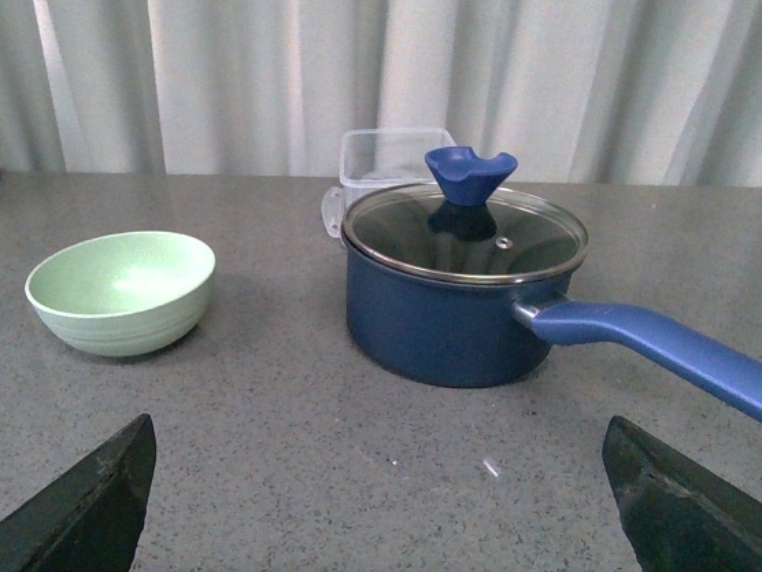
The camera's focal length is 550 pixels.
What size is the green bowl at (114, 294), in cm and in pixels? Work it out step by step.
Real size: about 12.5 cm
Edge pixels: (26, 294), (210, 294)
Apparent size = 210 - 26 = 184 px
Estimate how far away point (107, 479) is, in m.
0.080
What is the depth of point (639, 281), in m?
0.505
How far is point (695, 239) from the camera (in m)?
0.591
